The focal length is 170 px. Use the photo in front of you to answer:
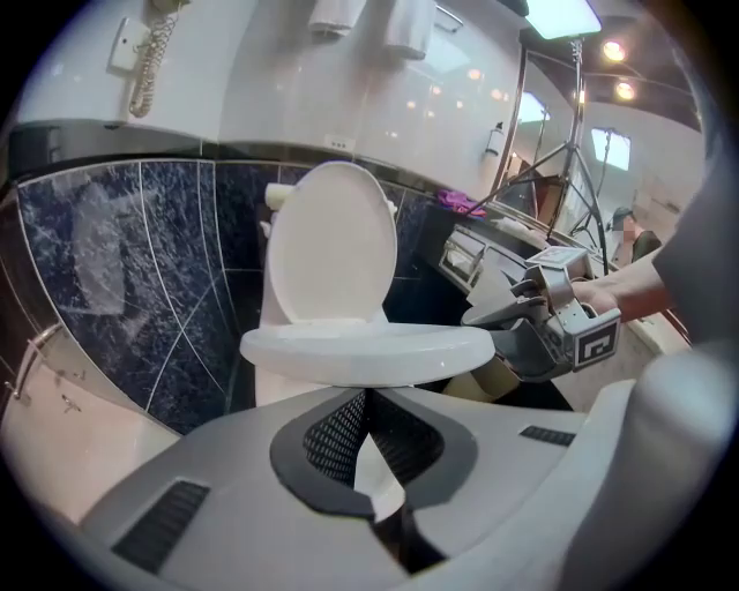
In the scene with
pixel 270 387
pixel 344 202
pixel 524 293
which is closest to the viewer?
pixel 524 293

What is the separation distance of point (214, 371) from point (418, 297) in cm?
102.4

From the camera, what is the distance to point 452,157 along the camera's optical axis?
57.7 centimetres

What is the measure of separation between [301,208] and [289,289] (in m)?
0.214

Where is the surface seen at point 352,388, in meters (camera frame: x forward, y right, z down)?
(0.096, -0.008, 0.057)

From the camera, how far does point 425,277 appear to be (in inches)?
35.98

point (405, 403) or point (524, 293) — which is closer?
point (405, 403)

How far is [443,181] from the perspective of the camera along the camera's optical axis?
635 mm

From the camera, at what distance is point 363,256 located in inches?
19.39

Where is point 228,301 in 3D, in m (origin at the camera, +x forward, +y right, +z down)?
(0.655, -0.609, 0.040)

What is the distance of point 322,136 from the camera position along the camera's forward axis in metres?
0.447

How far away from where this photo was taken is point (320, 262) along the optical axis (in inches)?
18.17

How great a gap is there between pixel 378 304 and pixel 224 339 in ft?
2.156

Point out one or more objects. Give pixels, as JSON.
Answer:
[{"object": "seat", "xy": [358, 350]}]

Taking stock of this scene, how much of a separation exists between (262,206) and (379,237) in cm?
42.7

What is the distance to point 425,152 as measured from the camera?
55.1cm

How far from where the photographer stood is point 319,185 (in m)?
0.385
